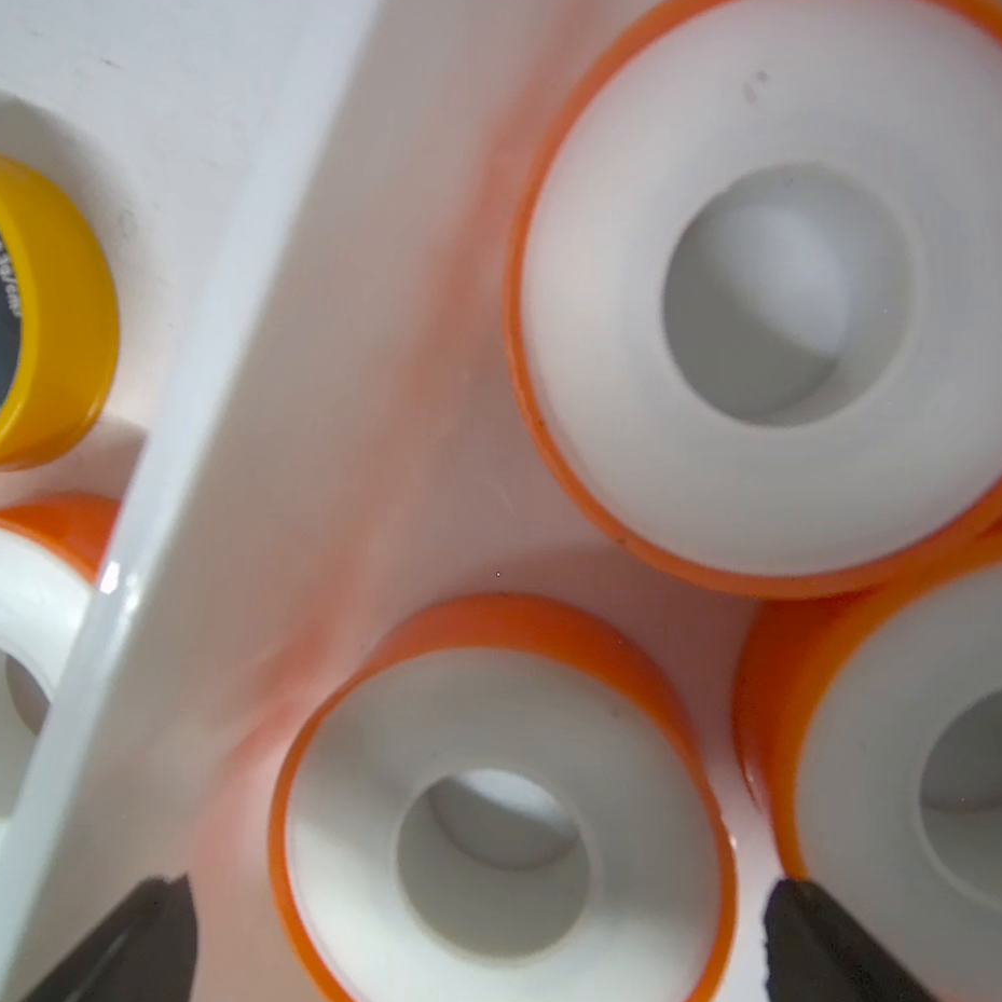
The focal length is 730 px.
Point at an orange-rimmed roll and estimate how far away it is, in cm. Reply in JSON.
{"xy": [503, 874], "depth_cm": 13.2}
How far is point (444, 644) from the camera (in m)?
0.111
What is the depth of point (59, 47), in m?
0.129
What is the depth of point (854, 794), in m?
0.100
